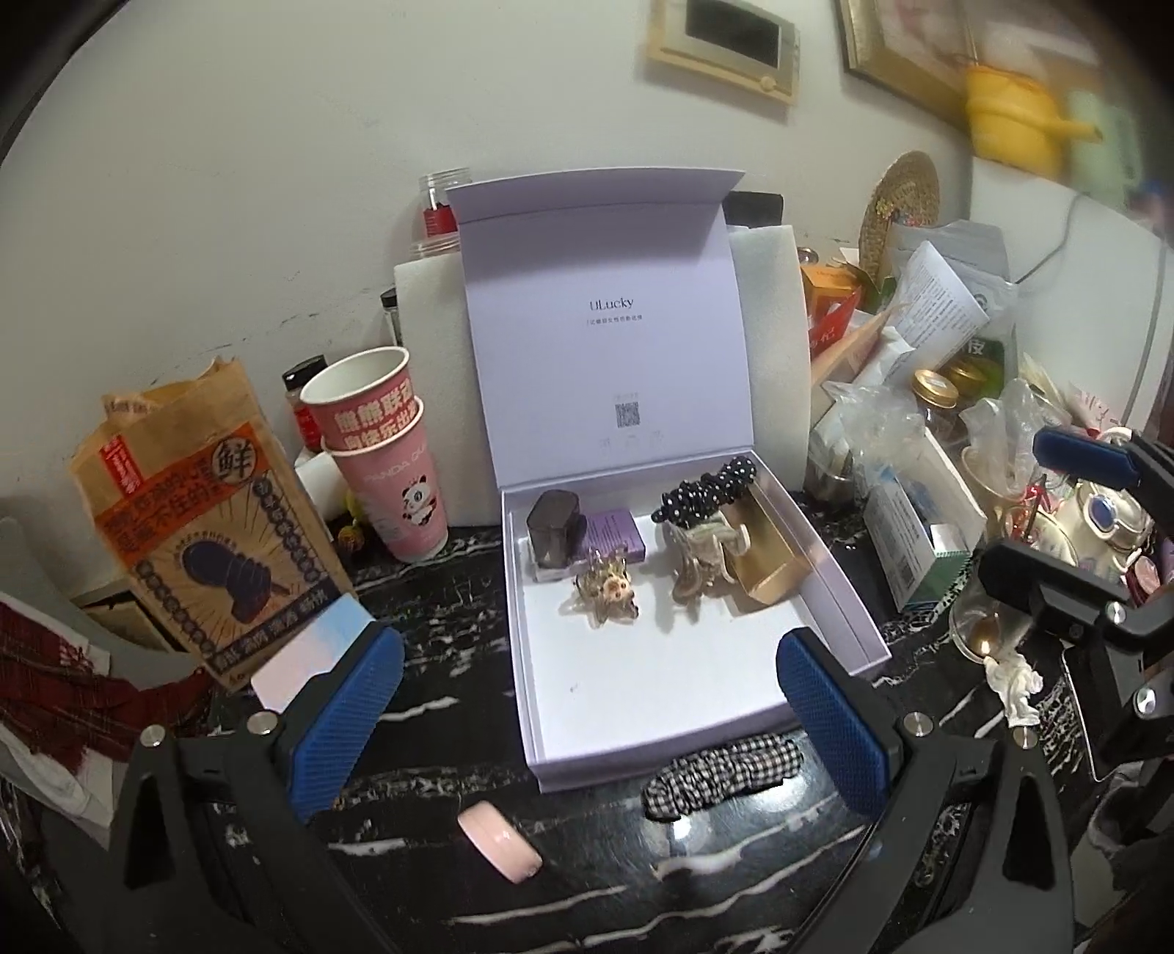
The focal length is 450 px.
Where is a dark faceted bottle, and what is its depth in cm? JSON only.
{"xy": [556, 534], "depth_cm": 32.6}
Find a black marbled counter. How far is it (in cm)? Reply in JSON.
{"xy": [456, 610], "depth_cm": 34.8}
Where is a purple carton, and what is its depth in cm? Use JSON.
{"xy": [617, 533], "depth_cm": 37.2}
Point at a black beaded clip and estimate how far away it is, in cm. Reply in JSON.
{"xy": [701, 494], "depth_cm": 31.1}
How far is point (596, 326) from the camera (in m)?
0.338
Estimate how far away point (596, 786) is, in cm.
23.5
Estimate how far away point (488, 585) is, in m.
0.366
